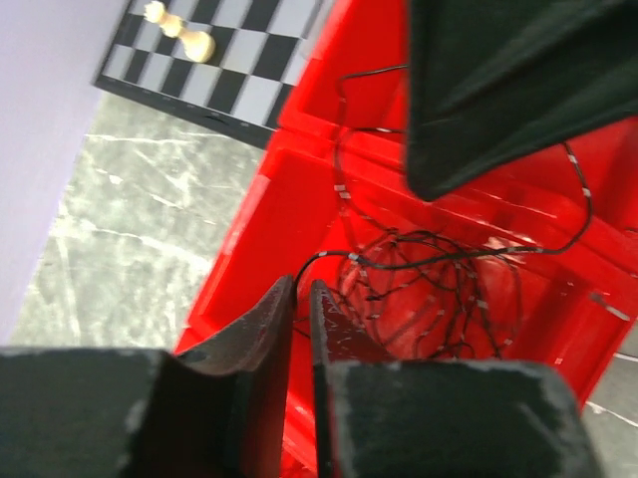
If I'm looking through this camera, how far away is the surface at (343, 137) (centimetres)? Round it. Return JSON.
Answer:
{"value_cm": 19}
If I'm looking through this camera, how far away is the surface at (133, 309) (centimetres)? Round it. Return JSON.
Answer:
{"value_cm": 36}
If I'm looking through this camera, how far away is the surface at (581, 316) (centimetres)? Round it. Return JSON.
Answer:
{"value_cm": 15}
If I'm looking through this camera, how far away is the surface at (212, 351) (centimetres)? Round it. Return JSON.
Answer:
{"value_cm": 8}
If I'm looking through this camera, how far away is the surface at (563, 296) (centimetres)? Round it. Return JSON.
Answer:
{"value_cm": 18}
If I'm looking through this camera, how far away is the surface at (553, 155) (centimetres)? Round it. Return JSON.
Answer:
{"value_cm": 21}
